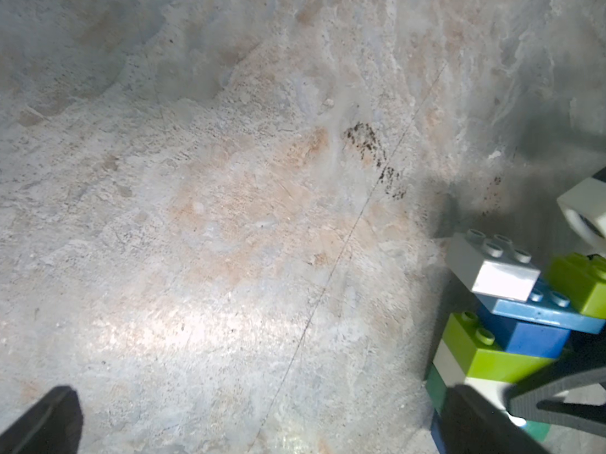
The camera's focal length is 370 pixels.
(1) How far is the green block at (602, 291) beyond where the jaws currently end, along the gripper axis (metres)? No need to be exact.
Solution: 0.09
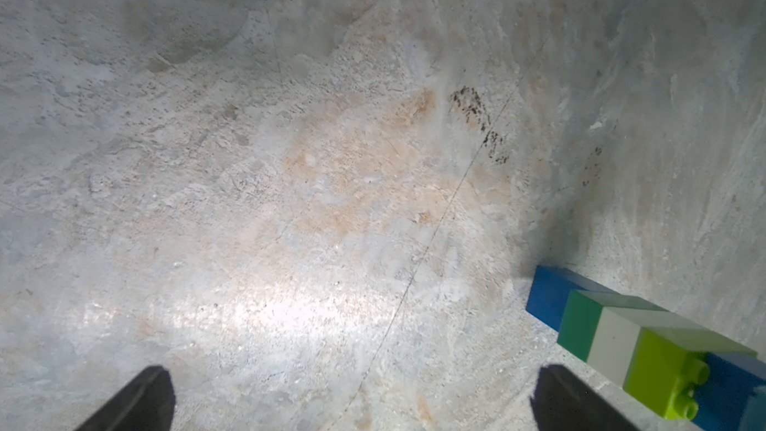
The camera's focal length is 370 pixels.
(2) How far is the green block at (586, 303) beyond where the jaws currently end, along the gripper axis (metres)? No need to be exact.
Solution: 0.09
